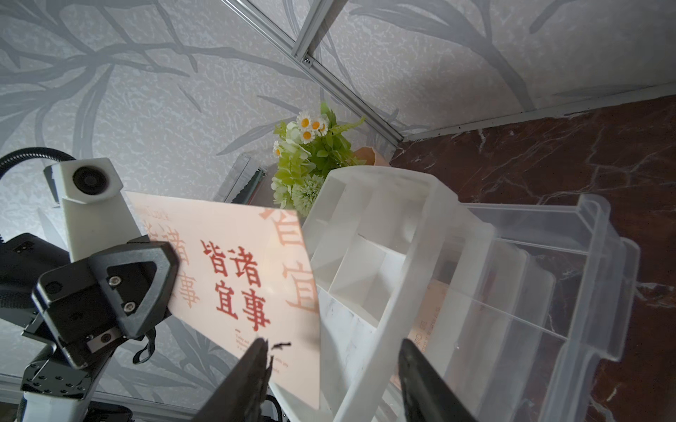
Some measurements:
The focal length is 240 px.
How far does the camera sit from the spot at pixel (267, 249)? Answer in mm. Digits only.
101

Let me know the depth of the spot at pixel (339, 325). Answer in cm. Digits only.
26.8

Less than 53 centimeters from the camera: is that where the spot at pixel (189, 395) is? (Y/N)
N.

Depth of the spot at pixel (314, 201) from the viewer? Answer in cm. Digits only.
35.8

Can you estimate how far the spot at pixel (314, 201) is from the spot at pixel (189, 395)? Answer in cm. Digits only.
76.7

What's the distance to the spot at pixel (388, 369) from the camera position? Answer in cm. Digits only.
19.1

